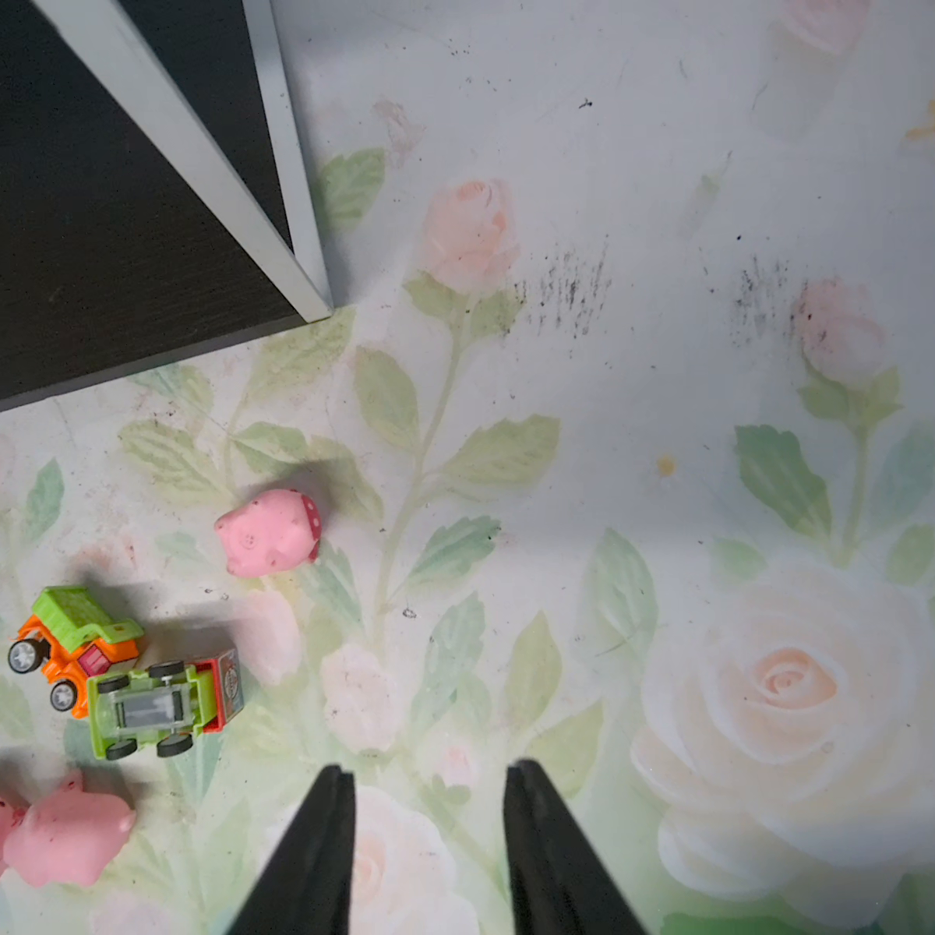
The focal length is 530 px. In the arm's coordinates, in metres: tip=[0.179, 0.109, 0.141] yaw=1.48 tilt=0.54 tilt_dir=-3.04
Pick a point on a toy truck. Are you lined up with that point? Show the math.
Toy truck: pixel (74, 640)
Where the gripper would land: (453, 630)
Gap right in the image ≈ -0.155 m
Gap up in the image ≈ -0.003 m
Image right, in the arm's axes = (cos(yaw), sin(yaw)) = (cos(1.48), sin(1.48)) = (0.091, 0.996)
Image up, in the arm's axes = (-sin(yaw), cos(yaw)) = (-0.996, 0.091)
Move = gap right · image right + gap up · image up = -0.155 · (0.091, 0.996) + (-0.003) · (-0.996, 0.091) = (-0.011, -0.155) m
New position = tip + move = (0.179, 0.109) + (-0.011, -0.155) = (0.168, -0.046) m
Length of the move = √((-0.011)² + (-0.155)²) = 0.155 m
Lined up (within 0.02 m)? 0.155 ≥ 0.02, so no
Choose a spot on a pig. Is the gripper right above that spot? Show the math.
Pig: pixel (68, 839)
Where the gripper would land: (453, 630)
Gap right in the image ≈ -0.154 m
Gap up in the image ≈ -0.077 m
Image right, in the arm's axes = (cos(yaw), sin(yaw)) = (cos(1.48), sin(1.48)) = (0.091, 0.996)
Image up, in the arm's axes = (-sin(yaw), cos(yaw)) = (-0.996, 0.091)
Move = gap right · image right + gap up · image up = -0.154 · (0.091, 0.996) + (-0.077) · (-0.996, 0.091) = (0.063, -0.160) m
New position = tip + move = (0.179, 0.109) + (0.063, -0.160) = (0.242, -0.051) m
Length of the move = √(0.063² + (-0.160)²) = 0.172 m
Lined up (within 0.02 m)? 0.172 ≥ 0.02, so no
